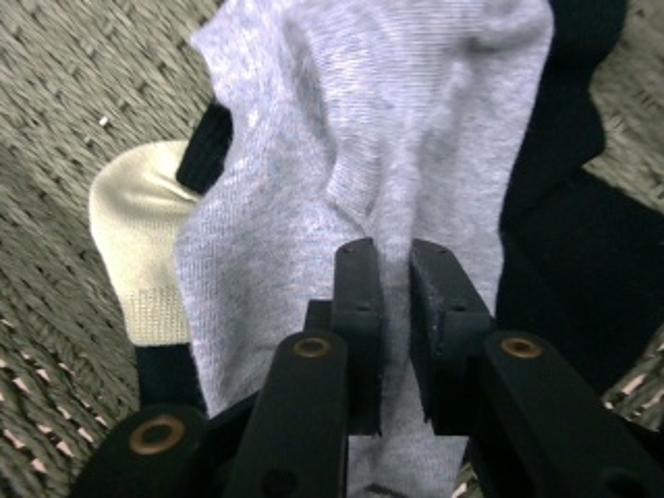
Need the farther of the spot at pixel x=449, y=337 and the spot at pixel x=3, y=23 from the camera.
Answer: Looks like the spot at pixel x=3, y=23.
Compute the depth of the grey sock at x=368, y=135 in camera coordinates. Measure in centimetres.
Answer: Roughly 9.9 cm from the viewpoint.
From where this photo was taken, how far away is the spot at pixel x=511, y=268, in centimetres?
Answer: Somewhere near 12.0 cm.
Is the spot at pixel x=48, y=467 more in the foreground than the spot at pixel x=135, y=380? Write 1 for yes and 0 for no.
Answer: 1
